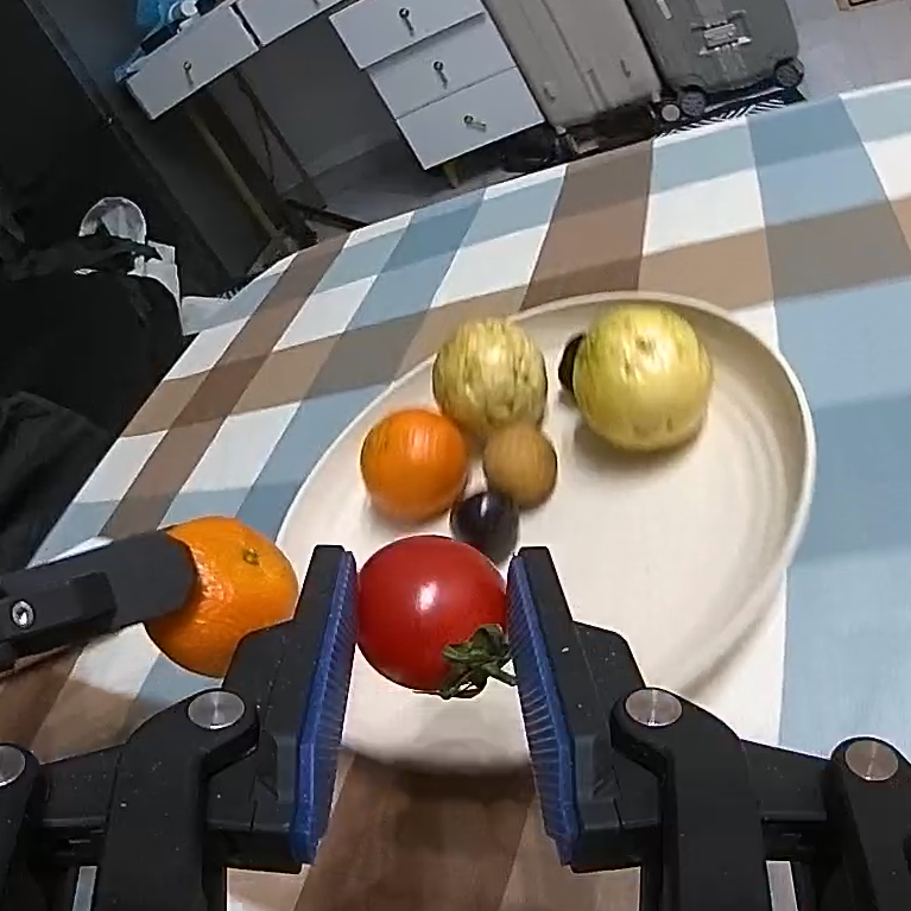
If this photo were printed on thin paper, held up to a light and viewed from the back, on which side would the plate at (x=675, y=550) be: left or right? Answer: left
Sorting objects by depth in ascending order, with depth measured from the camera, which comes first, the tomato at (x=430, y=599) or the brown round fruit at (x=523, y=465)? Answer: the tomato
Would the plate at (x=675, y=550) be right of centre in a horizontally flipped copy of this image? Answer: no
